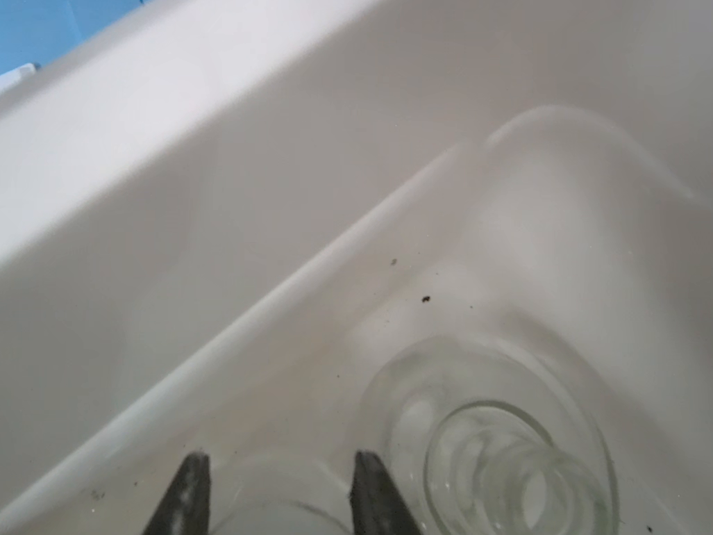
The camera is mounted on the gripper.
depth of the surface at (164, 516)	7.4 centimetres
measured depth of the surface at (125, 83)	5.8 centimetres
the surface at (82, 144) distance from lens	5.7 centimetres
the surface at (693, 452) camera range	20.5 centimetres
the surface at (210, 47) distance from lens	6.1 centimetres
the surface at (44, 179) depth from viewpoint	5.6 centimetres
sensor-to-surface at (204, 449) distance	18.2 centimetres
